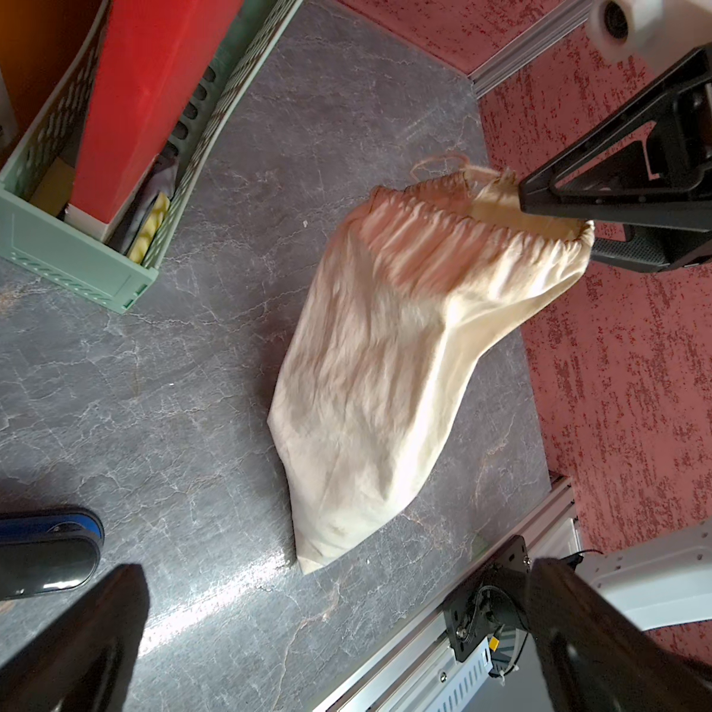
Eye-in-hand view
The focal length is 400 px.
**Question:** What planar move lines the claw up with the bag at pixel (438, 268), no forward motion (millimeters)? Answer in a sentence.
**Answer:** To point right at the bag, I need to shift 51 millimetres right and 33 millimetres up.

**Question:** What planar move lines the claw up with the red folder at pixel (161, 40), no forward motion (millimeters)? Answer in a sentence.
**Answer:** To point right at the red folder, I need to shift 52 millimetres left and 112 millimetres up.

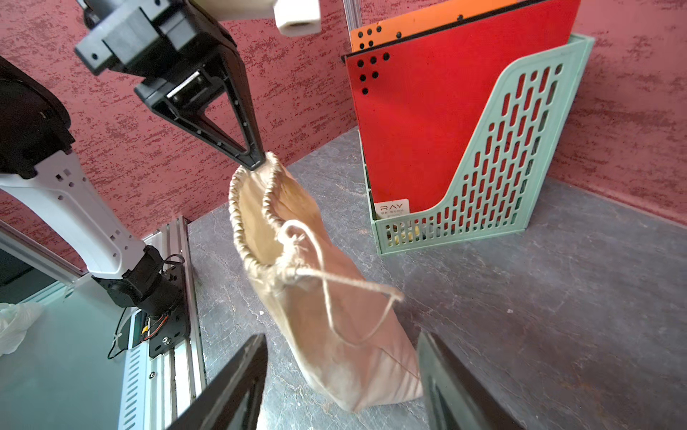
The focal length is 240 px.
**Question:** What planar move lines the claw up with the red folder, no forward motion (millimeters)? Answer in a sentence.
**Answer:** To point right at the red folder, I need to shift 97 millimetres right and 88 millimetres up.

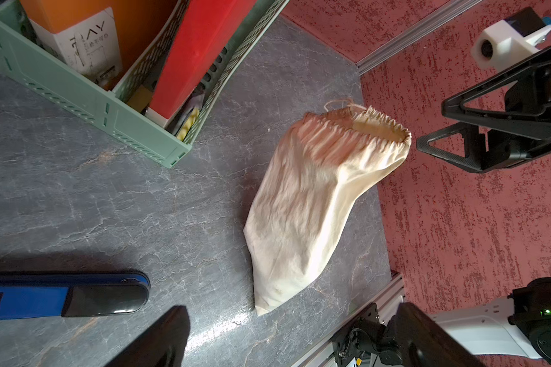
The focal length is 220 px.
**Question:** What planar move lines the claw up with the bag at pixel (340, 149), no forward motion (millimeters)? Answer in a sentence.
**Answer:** To point right at the bag, I need to shift 49 millimetres right and 25 millimetres up.

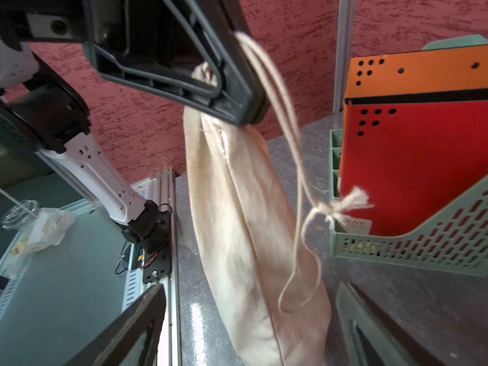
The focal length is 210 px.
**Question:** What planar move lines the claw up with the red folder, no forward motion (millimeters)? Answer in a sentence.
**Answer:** To point right at the red folder, I need to shift 216 millimetres right and 1 millimetre up.

